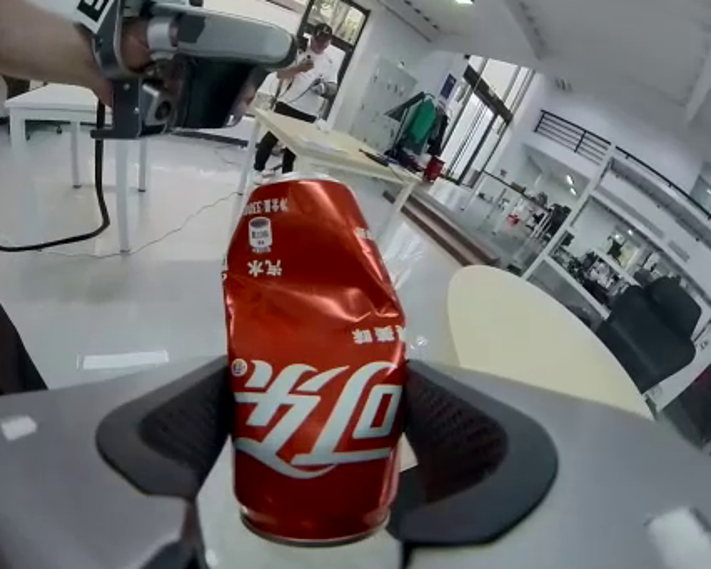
How much distance separates the camera from the surface at (226, 202)? I need it in m.
About 1.69 metres
So how far away from us is the surface at (536, 79) in this picture? I need it in m.
About 4.41 metres
please estimate depth for the surface at (187, 140)
I need it in m.
About 2.23 metres
Which sits further from the lens, the surface at (184, 254) or the surface at (194, 337)?
The surface at (184, 254)
The surface at (399, 202) is how far from the camera? I need it in m.
About 1.75 metres
What's the camera depth reading for the surface at (287, 120)? I need it in m.
About 1.47 metres
